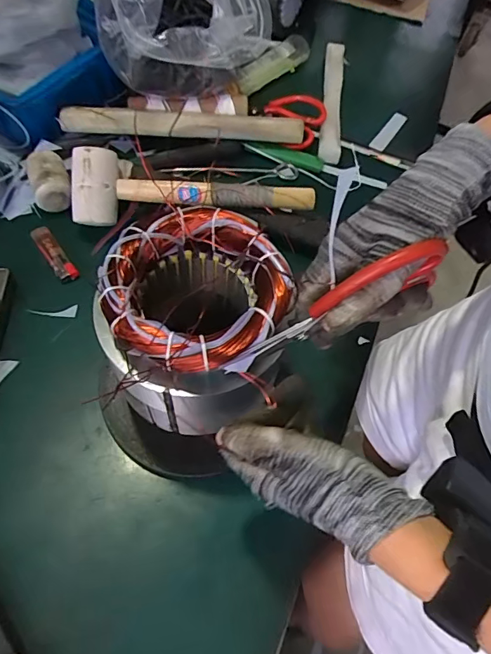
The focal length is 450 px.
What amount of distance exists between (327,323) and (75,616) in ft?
1.075

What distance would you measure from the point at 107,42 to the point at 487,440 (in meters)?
0.630

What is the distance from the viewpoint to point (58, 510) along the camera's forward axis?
0.410 metres

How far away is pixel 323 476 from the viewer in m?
0.254

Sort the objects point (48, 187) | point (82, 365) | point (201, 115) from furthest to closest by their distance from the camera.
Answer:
point (201, 115) → point (48, 187) → point (82, 365)

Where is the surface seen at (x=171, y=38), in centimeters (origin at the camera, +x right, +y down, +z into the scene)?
(-8.6, -33.5, 52.2)

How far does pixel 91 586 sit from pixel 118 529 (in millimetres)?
48

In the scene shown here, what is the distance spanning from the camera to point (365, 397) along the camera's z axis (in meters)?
0.563

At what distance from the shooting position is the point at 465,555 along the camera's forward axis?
22.5 centimetres

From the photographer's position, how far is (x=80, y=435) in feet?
1.455

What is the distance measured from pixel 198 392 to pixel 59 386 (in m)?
0.214

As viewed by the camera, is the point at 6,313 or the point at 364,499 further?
the point at 6,313

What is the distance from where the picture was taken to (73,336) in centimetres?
49.6

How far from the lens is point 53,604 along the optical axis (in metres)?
0.375

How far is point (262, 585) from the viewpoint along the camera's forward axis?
403mm

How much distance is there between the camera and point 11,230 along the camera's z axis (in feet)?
1.863

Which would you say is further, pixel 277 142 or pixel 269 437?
pixel 277 142

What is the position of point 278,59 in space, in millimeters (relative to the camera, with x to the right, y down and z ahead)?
(53, -436, 732)

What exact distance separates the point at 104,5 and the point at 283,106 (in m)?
0.278

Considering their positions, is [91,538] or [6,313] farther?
[6,313]

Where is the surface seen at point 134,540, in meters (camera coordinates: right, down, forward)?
(-0.100, 0.194, 0.408)

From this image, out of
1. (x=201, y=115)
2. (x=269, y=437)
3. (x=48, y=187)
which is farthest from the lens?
(x=201, y=115)

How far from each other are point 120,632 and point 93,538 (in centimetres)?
7.7
